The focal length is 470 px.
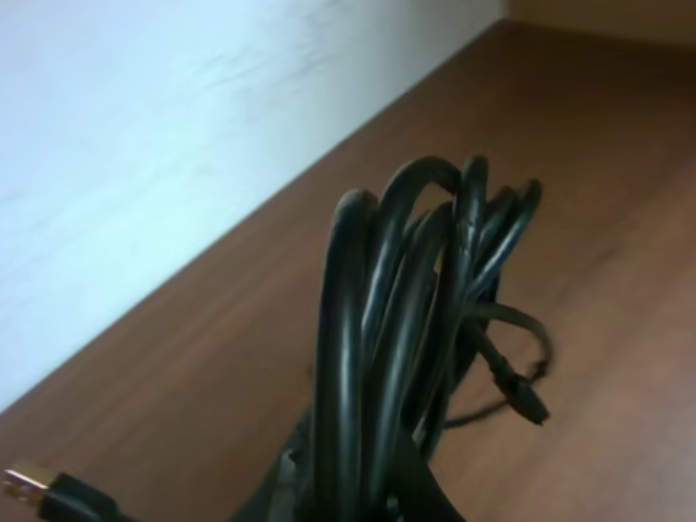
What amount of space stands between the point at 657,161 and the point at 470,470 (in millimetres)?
437

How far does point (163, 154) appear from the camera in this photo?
553 mm

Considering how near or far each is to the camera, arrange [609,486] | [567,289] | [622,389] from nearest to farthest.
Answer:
[609,486] < [622,389] < [567,289]

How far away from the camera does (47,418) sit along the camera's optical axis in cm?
52.9

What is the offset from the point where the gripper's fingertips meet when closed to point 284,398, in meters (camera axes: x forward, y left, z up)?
(0.379, 0.064, -0.104)

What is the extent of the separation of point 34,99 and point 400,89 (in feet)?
1.726

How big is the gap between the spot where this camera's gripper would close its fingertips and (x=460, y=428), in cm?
35.0

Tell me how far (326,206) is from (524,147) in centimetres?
28.0

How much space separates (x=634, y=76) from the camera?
2.217ft

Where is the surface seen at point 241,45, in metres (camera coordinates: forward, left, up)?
(0.563, 0.127, 0.257)

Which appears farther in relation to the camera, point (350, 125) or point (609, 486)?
point (350, 125)

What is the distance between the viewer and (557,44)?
2.563ft

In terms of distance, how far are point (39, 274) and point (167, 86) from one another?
0.817 ft

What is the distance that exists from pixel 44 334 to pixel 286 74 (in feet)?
1.420

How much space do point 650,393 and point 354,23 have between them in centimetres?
57.9

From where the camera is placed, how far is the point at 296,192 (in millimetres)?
685

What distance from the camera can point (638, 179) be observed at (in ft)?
1.794

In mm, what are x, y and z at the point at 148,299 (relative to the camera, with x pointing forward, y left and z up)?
(613, 257, -50)

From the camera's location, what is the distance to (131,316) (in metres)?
0.601

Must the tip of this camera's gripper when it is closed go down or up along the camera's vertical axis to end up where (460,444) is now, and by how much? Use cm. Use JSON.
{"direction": "down", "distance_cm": 12.5}

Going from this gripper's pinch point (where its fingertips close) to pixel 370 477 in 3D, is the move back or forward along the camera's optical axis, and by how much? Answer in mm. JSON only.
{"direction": "back", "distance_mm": 28}

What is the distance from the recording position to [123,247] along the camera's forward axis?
1.870 feet

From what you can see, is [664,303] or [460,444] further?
[664,303]

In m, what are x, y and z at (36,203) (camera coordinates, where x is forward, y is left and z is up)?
(0.485, 0.318, 0.059)

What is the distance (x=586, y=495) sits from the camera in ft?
1.165

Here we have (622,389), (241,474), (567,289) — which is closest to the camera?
(622,389)

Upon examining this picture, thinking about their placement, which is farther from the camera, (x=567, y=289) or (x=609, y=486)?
(x=567, y=289)
